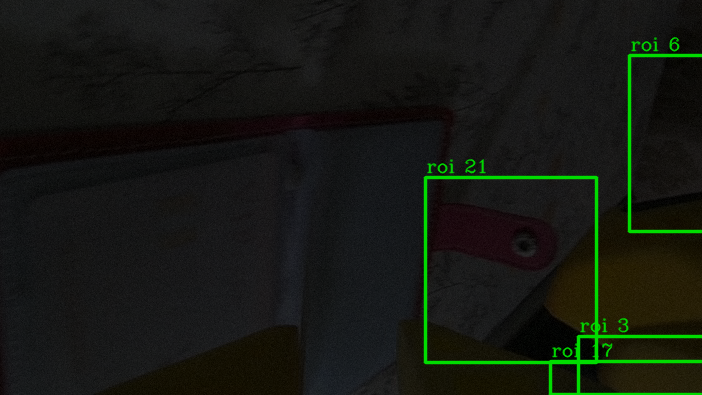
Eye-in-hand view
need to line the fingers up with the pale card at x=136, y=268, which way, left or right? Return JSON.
{"estimate": "left"}
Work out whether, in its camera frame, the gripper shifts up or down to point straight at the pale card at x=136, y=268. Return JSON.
{"estimate": "up"}
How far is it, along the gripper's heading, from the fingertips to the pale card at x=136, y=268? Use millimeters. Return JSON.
{"estimate_mm": 8}
